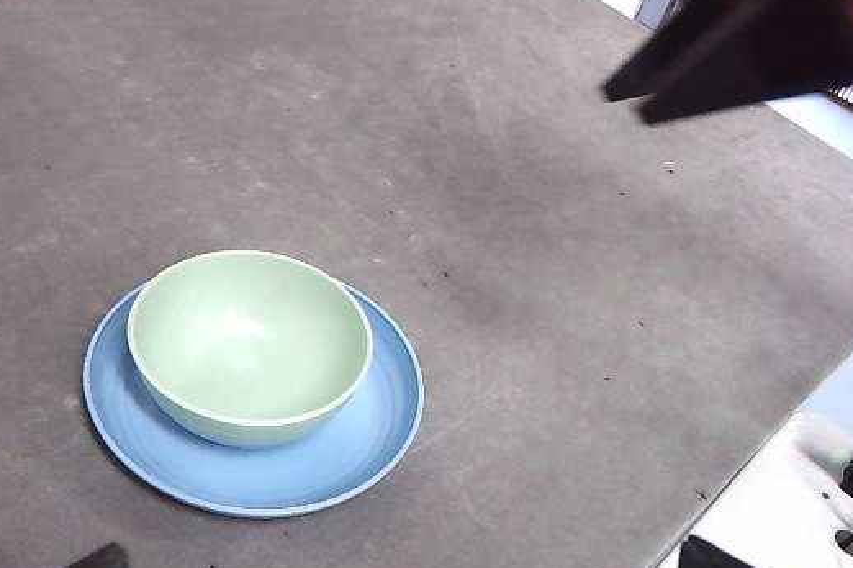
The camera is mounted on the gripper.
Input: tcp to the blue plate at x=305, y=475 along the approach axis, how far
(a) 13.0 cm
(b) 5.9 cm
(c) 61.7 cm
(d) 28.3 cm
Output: d
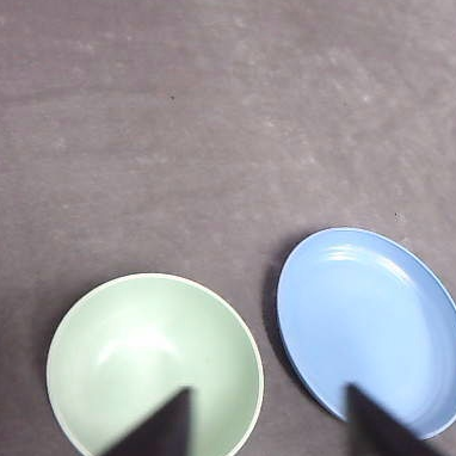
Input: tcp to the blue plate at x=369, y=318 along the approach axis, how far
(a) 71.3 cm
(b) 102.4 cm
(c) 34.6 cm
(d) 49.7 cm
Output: c
